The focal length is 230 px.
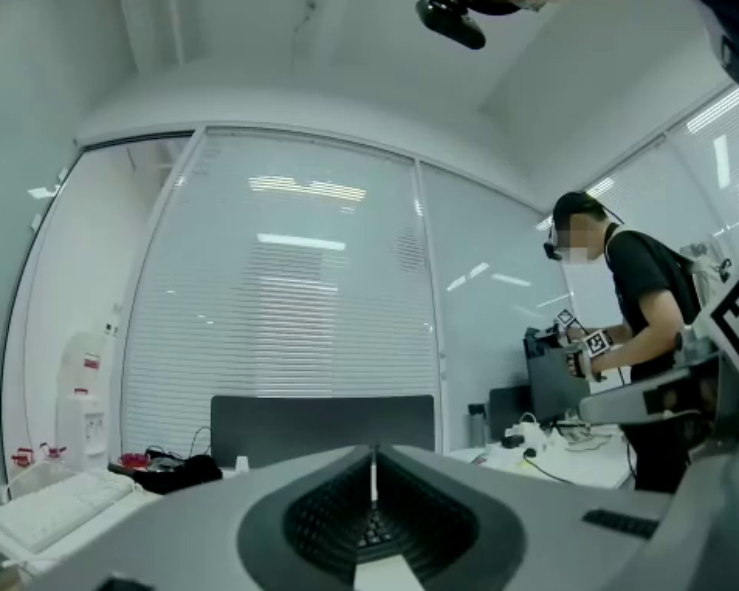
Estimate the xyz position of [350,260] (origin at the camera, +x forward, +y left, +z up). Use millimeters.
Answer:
(971, 77, 146)

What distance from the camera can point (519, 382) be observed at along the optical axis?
0.994 m

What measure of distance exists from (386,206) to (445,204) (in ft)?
1.185

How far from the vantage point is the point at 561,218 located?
72.8cm

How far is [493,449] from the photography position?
26.93 inches

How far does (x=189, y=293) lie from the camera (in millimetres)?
724

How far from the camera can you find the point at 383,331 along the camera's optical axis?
89.3 centimetres

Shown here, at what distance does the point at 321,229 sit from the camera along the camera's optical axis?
3.240 feet

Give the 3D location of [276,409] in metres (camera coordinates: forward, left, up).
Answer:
(0.646, 0.296, -0.352)

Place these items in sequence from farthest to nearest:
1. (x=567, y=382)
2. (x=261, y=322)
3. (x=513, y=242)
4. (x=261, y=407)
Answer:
(x=513, y=242) → (x=567, y=382) → (x=261, y=322) → (x=261, y=407)

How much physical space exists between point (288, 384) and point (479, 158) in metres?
1.908

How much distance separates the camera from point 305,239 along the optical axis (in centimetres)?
94.8

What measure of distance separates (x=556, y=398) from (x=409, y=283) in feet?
2.827

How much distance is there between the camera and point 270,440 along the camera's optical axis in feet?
1.986

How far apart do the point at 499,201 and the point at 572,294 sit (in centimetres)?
84.8

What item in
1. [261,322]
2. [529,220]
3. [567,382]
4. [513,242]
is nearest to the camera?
[261,322]

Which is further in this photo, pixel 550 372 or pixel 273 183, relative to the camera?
pixel 273 183

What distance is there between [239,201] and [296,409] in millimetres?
880

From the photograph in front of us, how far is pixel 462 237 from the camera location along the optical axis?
3.972 ft

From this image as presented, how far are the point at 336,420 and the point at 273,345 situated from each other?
0.333 meters

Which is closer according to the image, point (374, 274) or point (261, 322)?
point (261, 322)

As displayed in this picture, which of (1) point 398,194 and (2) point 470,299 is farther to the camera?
(1) point 398,194

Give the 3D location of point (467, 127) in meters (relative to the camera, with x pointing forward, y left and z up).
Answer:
(1.718, -0.800, 1.436)
